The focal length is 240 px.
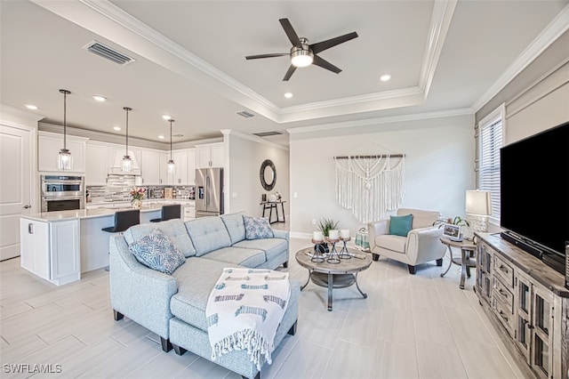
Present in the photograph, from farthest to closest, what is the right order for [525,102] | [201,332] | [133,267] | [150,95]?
1. [150,95]
2. [525,102]
3. [133,267]
4. [201,332]

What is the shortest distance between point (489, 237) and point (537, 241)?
684 mm

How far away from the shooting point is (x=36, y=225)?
3.35 meters

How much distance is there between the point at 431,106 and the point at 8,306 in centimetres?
652

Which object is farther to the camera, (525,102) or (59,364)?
(525,102)

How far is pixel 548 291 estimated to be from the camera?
4.73 ft

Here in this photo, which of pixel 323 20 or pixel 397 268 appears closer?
pixel 323 20

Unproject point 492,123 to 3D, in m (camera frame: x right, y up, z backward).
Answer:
(3.13, 1.00, -3.68)

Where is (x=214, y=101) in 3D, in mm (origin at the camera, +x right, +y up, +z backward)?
(-1140, 1431, -3982)

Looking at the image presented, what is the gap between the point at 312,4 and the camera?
2281 millimetres

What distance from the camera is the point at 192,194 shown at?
7391 mm

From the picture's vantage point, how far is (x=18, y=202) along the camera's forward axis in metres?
4.51

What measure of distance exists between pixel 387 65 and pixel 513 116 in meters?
1.66

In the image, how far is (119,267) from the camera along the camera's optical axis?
226 cm

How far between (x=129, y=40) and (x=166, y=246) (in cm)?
211

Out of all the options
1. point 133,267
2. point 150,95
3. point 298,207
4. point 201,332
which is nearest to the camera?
point 201,332

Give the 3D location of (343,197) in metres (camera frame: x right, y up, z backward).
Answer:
(1.33, -0.19, -5.50)

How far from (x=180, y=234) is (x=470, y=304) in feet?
11.2

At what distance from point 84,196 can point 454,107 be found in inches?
314

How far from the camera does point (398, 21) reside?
98.3 inches

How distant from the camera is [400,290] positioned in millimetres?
3092

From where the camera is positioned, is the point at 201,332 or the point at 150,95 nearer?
the point at 201,332

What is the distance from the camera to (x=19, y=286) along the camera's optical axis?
3.21 meters
